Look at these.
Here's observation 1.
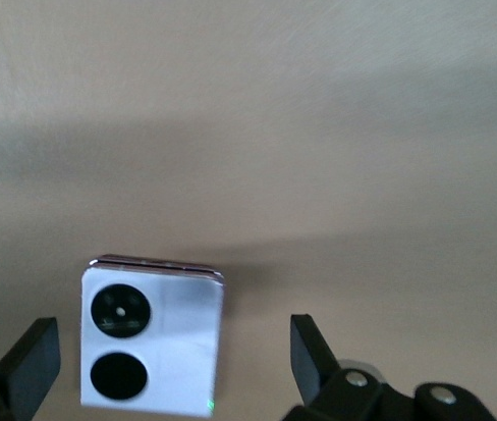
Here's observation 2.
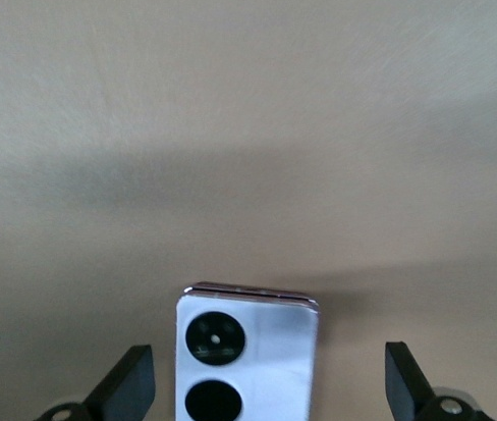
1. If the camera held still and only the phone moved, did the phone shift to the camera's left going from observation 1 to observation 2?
No.
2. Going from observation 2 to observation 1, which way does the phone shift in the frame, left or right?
Left.
